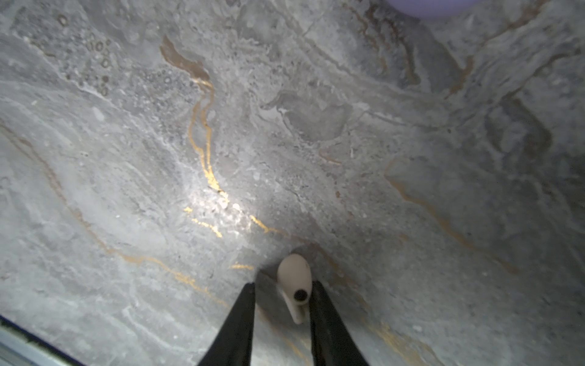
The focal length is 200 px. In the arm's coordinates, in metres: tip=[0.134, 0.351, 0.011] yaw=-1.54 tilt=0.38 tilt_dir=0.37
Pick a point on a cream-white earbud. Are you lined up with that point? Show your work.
Cream-white earbud: pixel (293, 273)
Where the gripper would land: (280, 293)
Error right in the image ~ 0.006 m
Error up in the image ~ 0.012 m
Image right, in the arm's axes = (cos(yaw), sin(yaw)) = (cos(-1.54), sin(-1.54)) = (0.031, -1.000)
Image up, in the arm's axes = (-sin(yaw), cos(yaw)) = (1.000, 0.031)
Move = error right * image right + error up * image up = 0.006 * (0.031, -1.000) + 0.012 * (1.000, 0.031) = (0.012, -0.006) m
New position = tip + move = (0.134, 0.351) + (0.012, -0.006) = (0.146, 0.345) m
Length of the move = sqrt(0.012**2 + (-0.006)**2) = 0.013 m
Lined up (within 0.02 m)? 0.013 < 0.02, so yes
